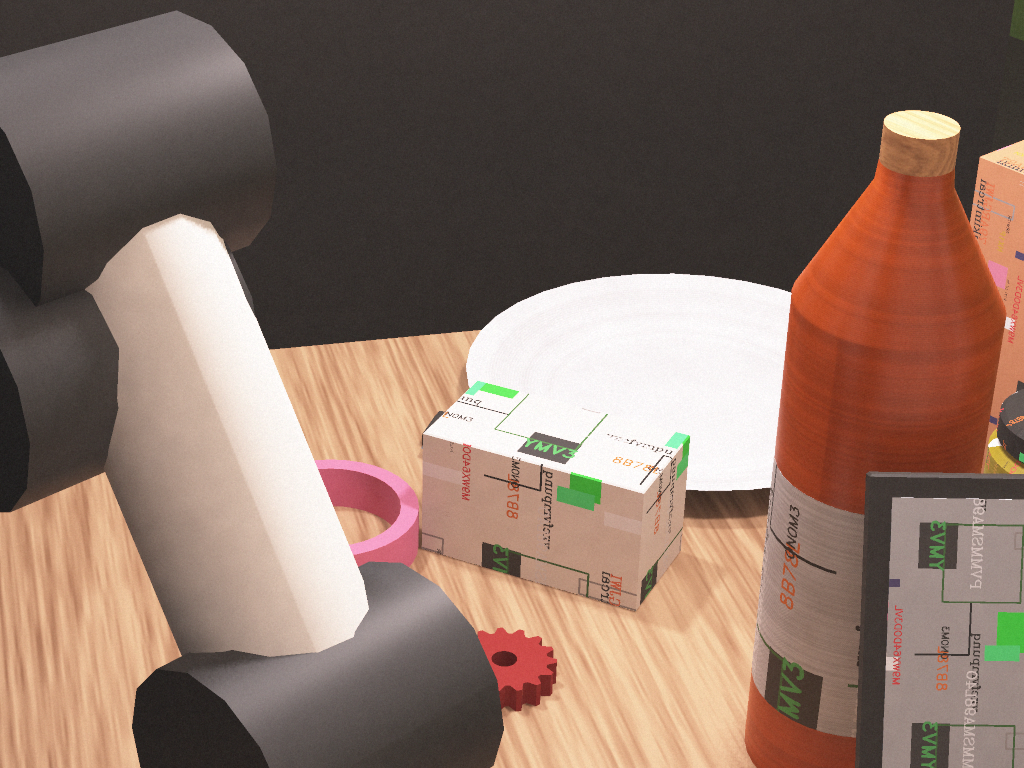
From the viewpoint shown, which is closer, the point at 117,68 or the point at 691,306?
the point at 117,68

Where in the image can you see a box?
[554,493]

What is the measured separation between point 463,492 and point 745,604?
6.13 inches

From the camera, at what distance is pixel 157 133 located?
64.1cm

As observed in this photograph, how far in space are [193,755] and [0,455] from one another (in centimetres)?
11.0

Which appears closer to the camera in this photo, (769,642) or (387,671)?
(387,671)

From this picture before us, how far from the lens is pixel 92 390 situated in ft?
2.099

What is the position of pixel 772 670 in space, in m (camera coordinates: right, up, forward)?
(0.116, -0.127, 0.937)

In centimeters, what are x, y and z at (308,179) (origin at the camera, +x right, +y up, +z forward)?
(-15.2, 15.3, 157.4)

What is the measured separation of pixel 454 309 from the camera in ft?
5.444

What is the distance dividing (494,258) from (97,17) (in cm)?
36.2

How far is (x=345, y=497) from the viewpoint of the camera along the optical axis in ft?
3.768

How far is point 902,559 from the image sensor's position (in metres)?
0.822

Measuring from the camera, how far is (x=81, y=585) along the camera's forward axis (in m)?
1.079

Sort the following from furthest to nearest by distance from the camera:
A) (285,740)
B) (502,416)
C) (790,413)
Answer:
(502,416), (790,413), (285,740)

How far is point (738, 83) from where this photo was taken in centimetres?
162.6

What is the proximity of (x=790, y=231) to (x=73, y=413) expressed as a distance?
1.132m

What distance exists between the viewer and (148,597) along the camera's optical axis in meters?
1.072
